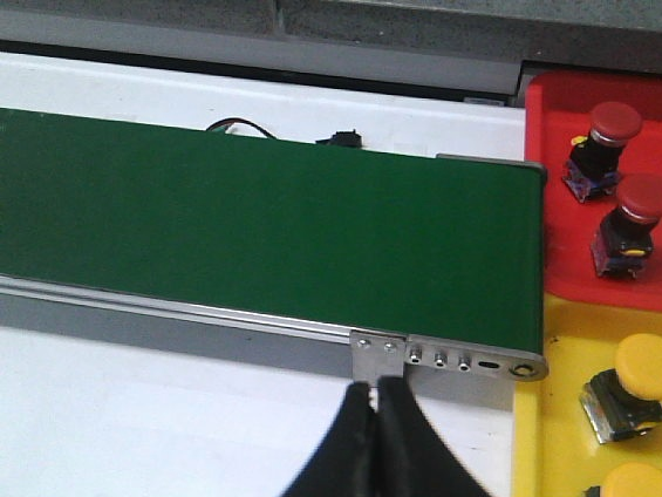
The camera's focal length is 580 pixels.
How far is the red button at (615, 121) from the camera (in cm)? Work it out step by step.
True size ≈ 3.4 cm
Edge pixels: (591, 121), (641, 121)
Size in pixels = 641 - 591 = 50 px
Depth = focal length · true size / size in pixels = 580 · 3.4 / 50 = 39.4 cm
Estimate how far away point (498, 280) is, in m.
0.35
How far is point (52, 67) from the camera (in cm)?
59.9
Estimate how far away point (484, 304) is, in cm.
33.9
